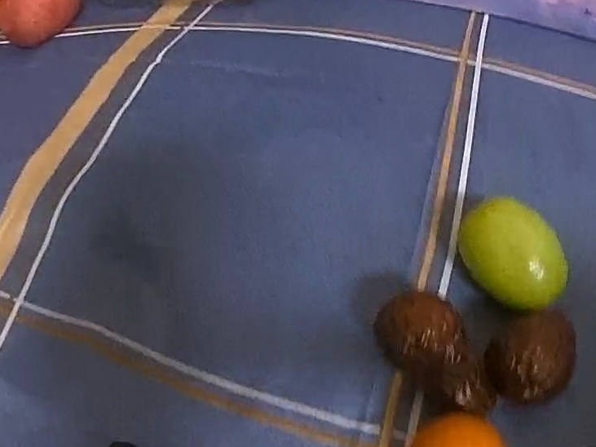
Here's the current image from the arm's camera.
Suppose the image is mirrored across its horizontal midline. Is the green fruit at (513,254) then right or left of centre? Right.
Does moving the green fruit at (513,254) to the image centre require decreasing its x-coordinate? Yes.
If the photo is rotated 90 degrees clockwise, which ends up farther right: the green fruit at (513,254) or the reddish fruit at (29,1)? The reddish fruit.
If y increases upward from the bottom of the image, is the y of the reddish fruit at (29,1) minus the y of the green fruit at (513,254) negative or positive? Positive.
